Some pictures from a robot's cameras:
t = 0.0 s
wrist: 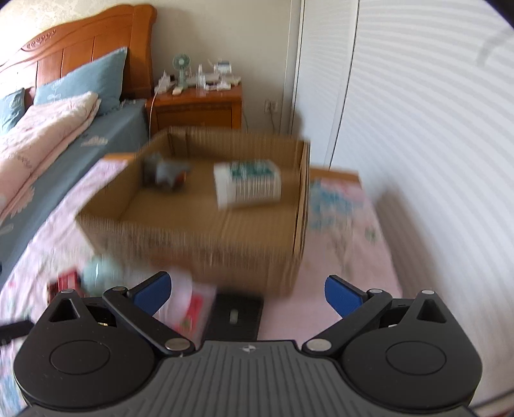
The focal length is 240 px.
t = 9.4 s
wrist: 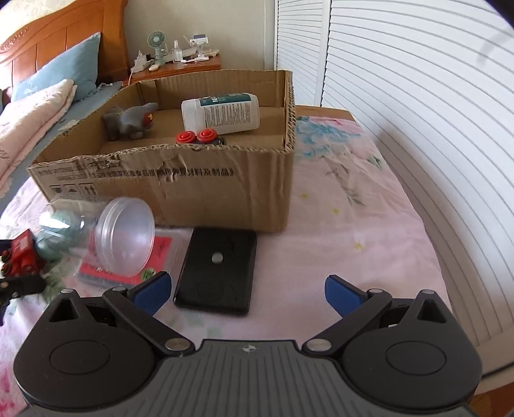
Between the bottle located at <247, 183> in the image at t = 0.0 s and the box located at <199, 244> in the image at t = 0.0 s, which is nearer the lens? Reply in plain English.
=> The box, it seems.
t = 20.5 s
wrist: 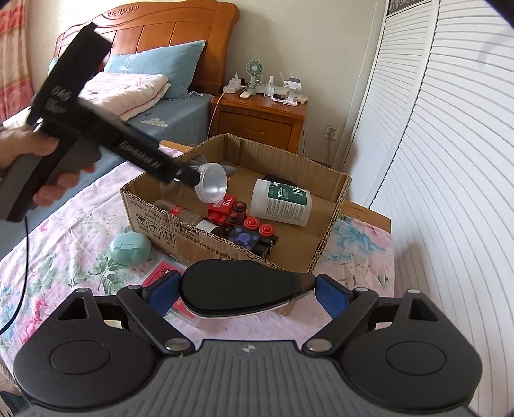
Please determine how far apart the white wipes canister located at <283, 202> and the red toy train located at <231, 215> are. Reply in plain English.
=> I'd say 7.1 cm.
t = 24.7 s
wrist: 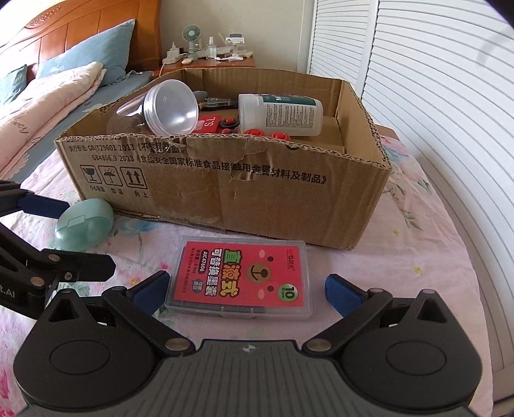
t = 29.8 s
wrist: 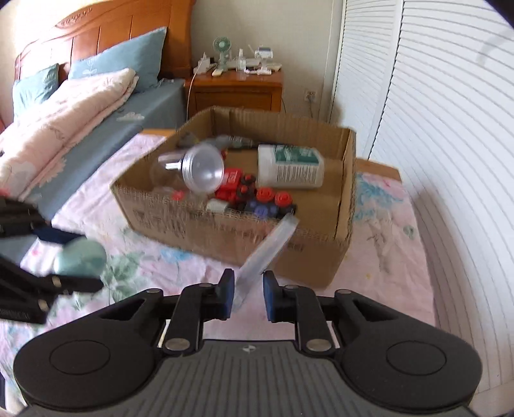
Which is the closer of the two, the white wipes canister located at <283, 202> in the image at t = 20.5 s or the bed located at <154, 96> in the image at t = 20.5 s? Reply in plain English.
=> The white wipes canister is nearer the lens.
